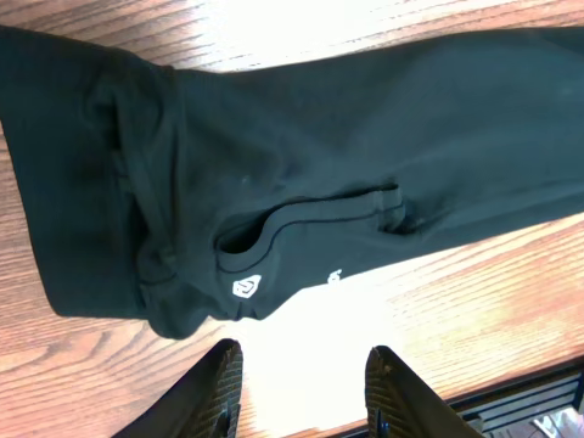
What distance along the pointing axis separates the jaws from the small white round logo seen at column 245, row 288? about 16 cm
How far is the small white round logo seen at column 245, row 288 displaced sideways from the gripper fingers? 4 cm left
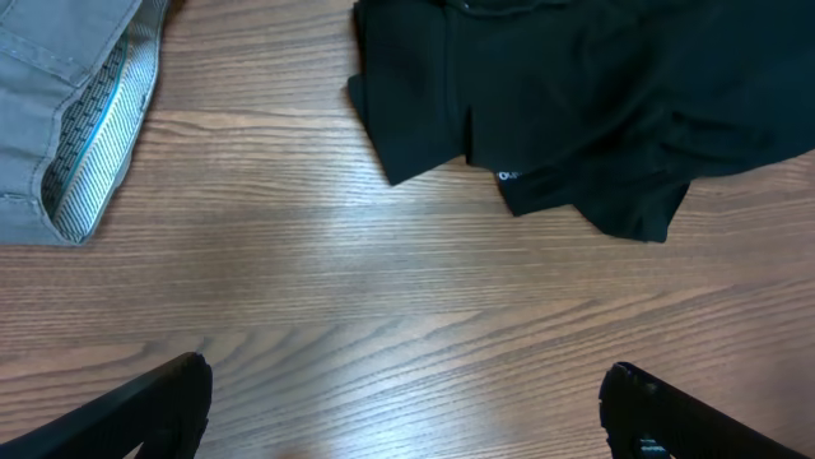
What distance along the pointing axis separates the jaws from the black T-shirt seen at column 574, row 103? about 29 cm
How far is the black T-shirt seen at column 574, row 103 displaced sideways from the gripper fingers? 14 cm right
